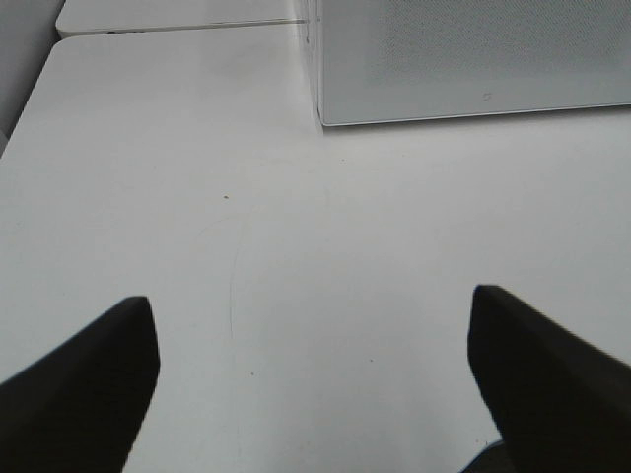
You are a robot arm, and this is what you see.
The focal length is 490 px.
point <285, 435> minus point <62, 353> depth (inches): 10.1
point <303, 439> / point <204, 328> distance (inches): 4.7
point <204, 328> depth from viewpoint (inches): 15.8
